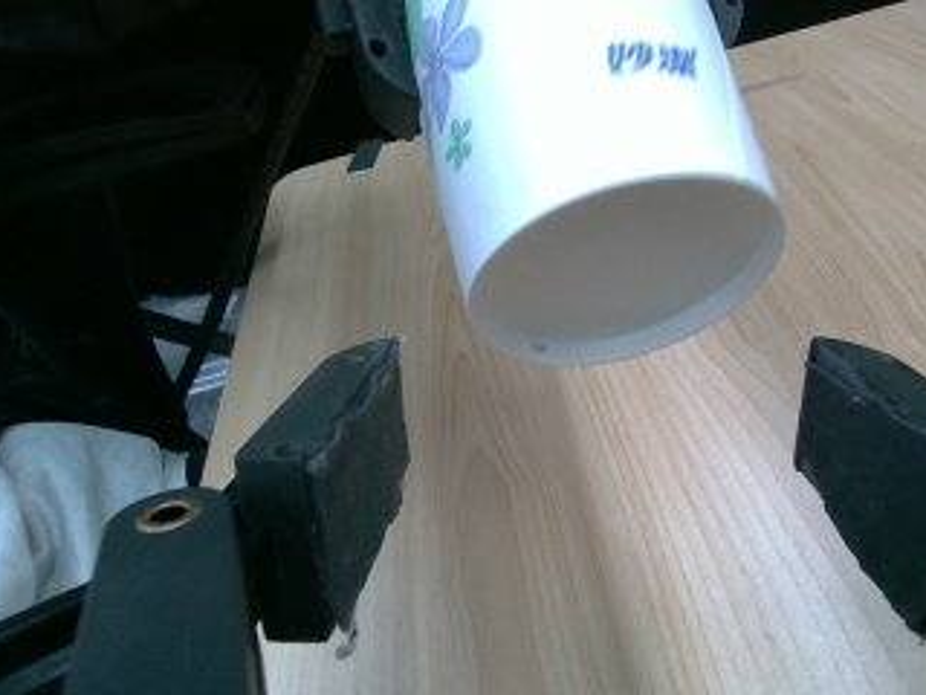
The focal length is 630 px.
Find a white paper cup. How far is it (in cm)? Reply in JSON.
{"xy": [609, 207], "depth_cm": 9.0}
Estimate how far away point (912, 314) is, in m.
0.273
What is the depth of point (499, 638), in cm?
20.9
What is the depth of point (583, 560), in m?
0.223
